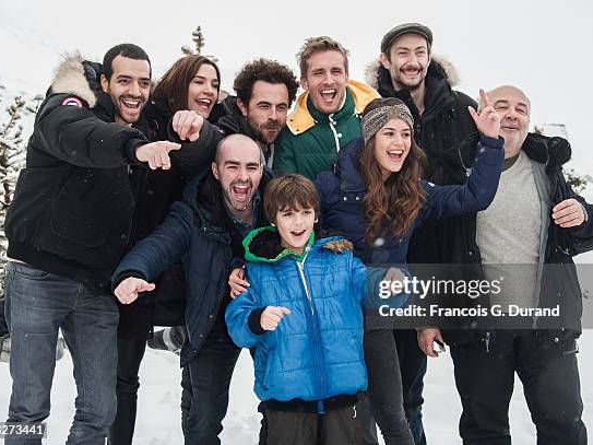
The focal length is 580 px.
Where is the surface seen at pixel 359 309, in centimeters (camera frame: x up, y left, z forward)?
(-48, -35, 317)

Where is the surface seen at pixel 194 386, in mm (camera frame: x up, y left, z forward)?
(-1000, 620, 3522)

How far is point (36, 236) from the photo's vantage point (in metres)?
3.10

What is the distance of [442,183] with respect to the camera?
3.86 metres

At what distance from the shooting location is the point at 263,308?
116 inches

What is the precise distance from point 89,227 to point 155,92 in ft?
3.97

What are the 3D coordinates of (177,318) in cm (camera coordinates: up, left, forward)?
(-61, 75, 366)

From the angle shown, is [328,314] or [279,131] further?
[279,131]

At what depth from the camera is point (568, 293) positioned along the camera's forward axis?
3495 mm

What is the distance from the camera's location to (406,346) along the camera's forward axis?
4.11 m

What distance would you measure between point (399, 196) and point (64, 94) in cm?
197

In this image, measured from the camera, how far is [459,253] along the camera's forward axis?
3.65 metres

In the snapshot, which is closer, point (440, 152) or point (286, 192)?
point (286, 192)

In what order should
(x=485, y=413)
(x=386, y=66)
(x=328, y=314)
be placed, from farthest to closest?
1. (x=386, y=66)
2. (x=485, y=413)
3. (x=328, y=314)

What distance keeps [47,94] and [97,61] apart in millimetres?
579

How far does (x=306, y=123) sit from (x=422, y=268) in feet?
4.14

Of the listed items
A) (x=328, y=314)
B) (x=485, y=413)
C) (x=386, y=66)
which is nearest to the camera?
(x=328, y=314)

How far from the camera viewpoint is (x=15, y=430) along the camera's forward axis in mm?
3164

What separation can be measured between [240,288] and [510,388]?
183 centimetres

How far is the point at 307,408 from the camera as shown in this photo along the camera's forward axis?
2.99 metres

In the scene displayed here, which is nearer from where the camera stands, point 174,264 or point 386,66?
point 174,264

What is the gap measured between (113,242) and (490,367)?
2407 mm

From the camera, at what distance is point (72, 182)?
3137 millimetres
